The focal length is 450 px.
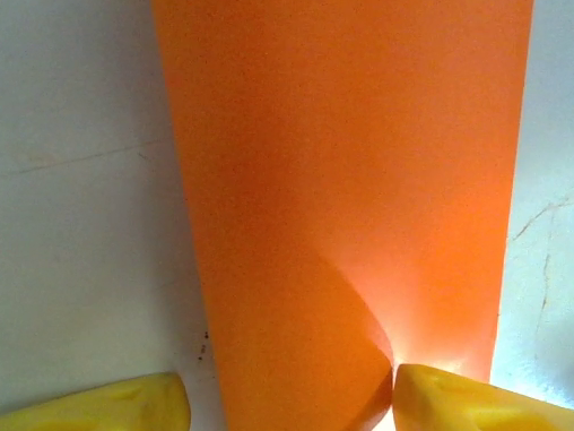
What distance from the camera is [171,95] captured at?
2.77 inches

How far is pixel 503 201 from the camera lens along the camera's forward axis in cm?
11.8

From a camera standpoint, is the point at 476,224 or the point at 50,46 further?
the point at 476,224

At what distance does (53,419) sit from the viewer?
7.0cm

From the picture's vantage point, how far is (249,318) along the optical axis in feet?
0.287

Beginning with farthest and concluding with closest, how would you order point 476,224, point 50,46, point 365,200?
point 476,224
point 365,200
point 50,46

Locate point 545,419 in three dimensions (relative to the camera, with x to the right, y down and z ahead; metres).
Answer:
(0.039, 0.031, 0.068)

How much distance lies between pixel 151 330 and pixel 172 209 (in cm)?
2.4

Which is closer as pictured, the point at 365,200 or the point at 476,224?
the point at 365,200

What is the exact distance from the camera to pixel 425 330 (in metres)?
0.114

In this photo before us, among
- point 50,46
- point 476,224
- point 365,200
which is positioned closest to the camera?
point 50,46

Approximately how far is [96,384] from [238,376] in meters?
0.028

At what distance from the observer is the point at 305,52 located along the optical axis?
2.99 inches

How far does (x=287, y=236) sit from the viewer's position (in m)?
0.085

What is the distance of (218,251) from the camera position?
0.082 metres

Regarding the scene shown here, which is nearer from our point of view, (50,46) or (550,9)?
(50,46)

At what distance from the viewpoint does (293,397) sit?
9.6 centimetres

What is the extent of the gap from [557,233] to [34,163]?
0.465 feet

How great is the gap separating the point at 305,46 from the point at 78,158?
0.136ft

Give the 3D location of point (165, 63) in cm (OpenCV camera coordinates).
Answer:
(-1.9, -2.4, 6.9)

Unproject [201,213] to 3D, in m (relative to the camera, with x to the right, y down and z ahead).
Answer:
(-0.015, 0.000, 0.078)

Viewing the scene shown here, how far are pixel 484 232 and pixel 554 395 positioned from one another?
0.327ft

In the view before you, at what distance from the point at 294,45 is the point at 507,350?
12.4cm
